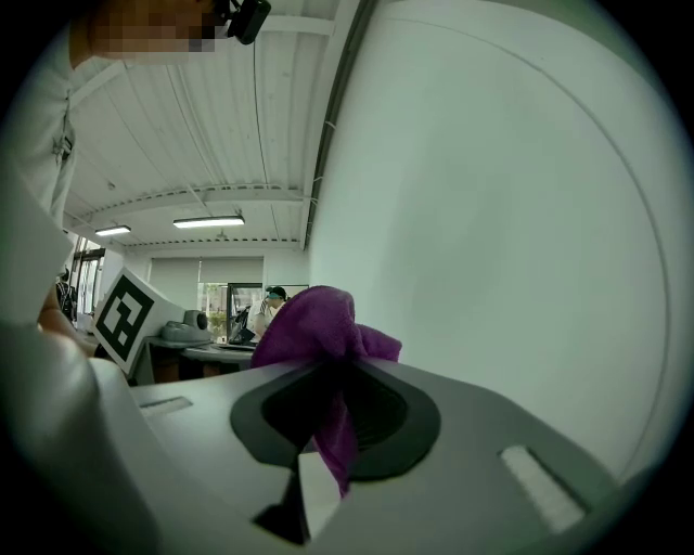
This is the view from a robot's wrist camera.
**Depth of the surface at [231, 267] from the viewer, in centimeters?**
376.2

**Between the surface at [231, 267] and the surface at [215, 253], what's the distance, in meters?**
0.579

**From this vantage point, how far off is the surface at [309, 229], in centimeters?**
318.9

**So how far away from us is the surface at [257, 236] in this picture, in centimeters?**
358.5

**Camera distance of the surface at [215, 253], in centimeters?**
356.3

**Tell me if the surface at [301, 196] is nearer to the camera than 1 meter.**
no

